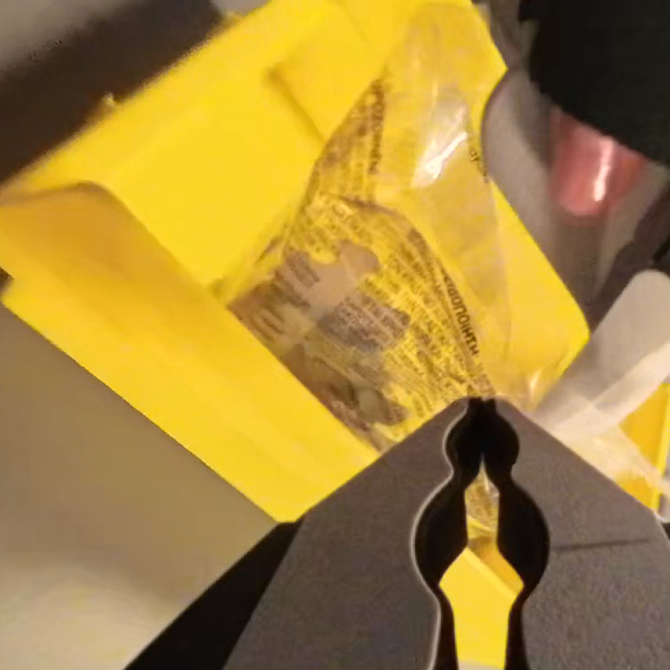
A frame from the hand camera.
- Which is nearer to us in this shot, pixel x=437, y=207 or pixel x=141, y=23?
- pixel x=437, y=207
- Guess how far pixel x=578, y=574 is from the lens. Answer in cm.
- 7.6 cm
- Quick one: depth of pixel x=338, y=263? Answer in cm.
- 16.6 cm
- Estimate the distance between the camera and pixel x=581, y=214. Answer in cm.
- 11.2 cm
- From the viewpoint of this shot, is pixel x=100, y=380 under 10 cm away?
- no
- Distance of pixel x=248, y=428 from the lens? Answer in cm.
- 22.2 cm
- Estimate the distance that separates pixel x=437, y=207 and pixel x=100, y=380. Answer in cm.
- 15.6 cm
